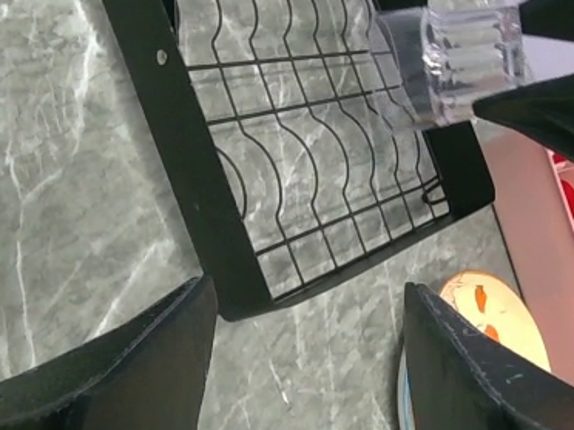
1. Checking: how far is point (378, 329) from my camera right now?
18.9 in
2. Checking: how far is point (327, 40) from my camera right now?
20.9 in
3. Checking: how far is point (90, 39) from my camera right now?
15.0 in
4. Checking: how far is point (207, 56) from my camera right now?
17.3 in
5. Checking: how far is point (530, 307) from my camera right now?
24.7 in
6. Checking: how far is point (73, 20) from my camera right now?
14.8 in
